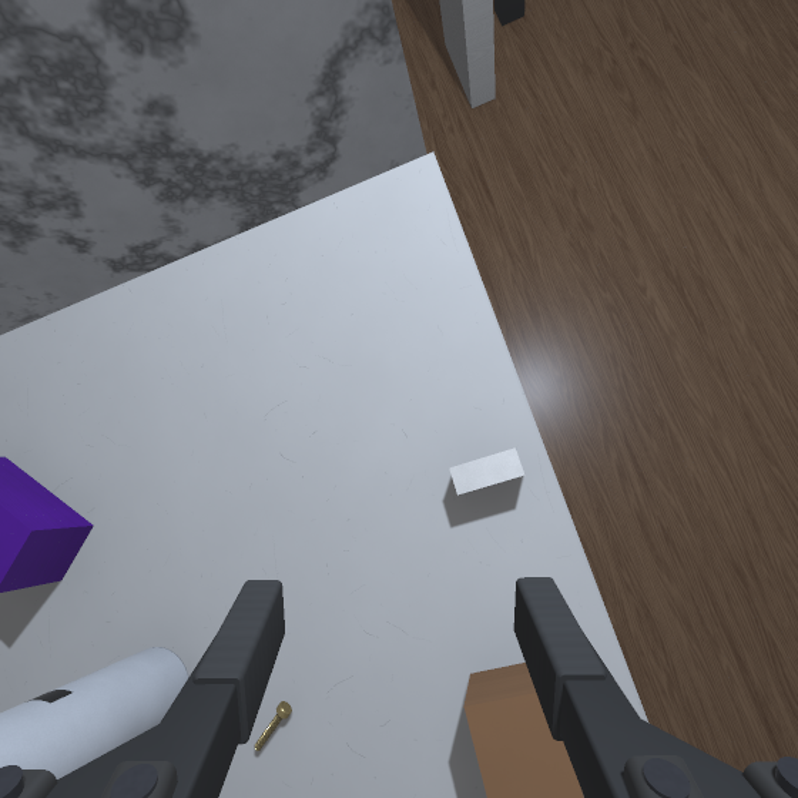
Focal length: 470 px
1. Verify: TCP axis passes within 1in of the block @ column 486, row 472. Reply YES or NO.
NO.
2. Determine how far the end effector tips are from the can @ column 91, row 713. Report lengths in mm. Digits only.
257
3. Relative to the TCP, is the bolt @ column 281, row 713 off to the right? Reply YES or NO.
NO.
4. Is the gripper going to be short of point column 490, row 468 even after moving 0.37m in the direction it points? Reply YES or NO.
NO.
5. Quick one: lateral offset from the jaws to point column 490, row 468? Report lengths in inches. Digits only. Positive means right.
2.2
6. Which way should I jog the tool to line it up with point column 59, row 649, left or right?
left
